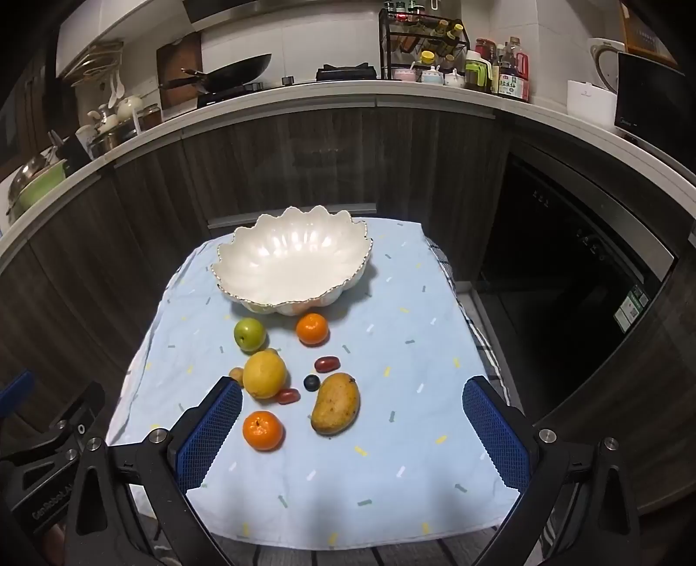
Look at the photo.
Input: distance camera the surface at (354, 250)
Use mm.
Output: The depth is 482mm.
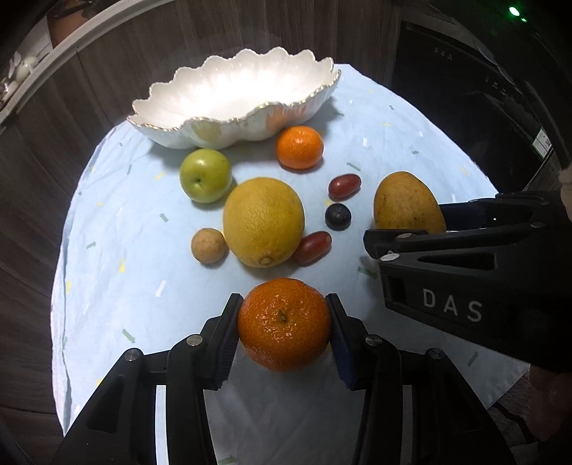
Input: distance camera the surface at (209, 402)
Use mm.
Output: The depth is 109mm.
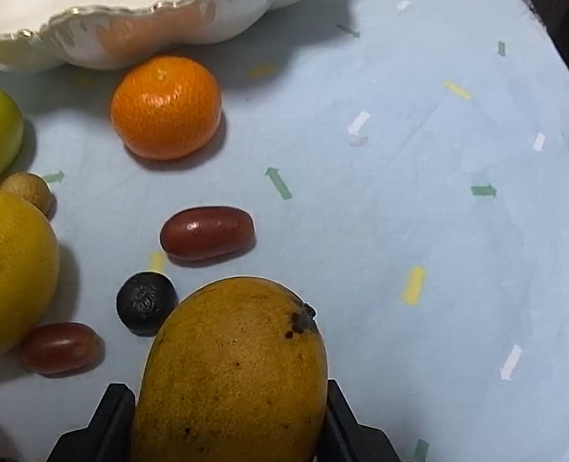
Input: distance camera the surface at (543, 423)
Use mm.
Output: The depth is 132mm.
